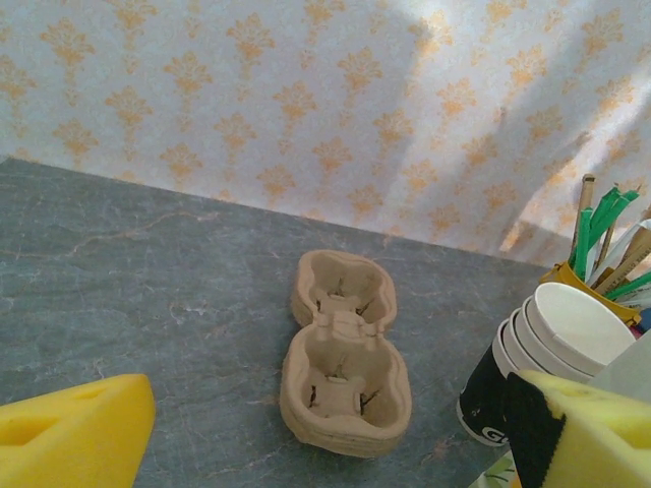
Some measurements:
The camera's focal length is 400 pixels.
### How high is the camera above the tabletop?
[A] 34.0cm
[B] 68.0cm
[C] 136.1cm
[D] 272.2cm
A

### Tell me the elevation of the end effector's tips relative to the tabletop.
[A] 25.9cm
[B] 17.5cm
A

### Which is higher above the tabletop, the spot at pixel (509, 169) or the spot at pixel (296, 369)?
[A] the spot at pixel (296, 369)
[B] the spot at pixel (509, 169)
B

